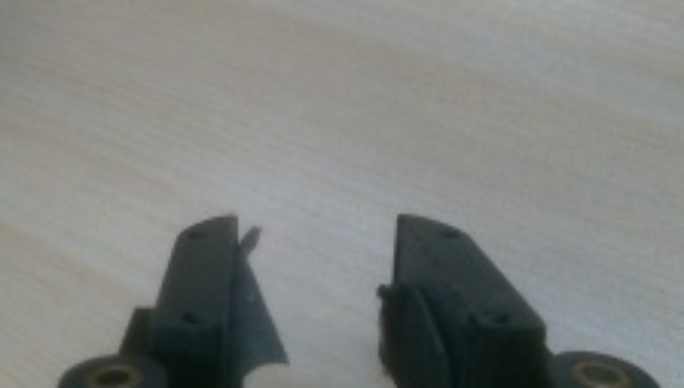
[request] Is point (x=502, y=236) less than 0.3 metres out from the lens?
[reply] Yes
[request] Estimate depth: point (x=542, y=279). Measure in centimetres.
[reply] 14 centimetres or so.
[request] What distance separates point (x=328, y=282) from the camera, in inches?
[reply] I'd estimate 6 inches.
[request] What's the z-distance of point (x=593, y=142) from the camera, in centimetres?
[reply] I'd say 15 centimetres.
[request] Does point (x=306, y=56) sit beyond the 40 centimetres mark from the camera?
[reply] No
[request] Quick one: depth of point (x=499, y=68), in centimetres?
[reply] Estimated at 16 centimetres.
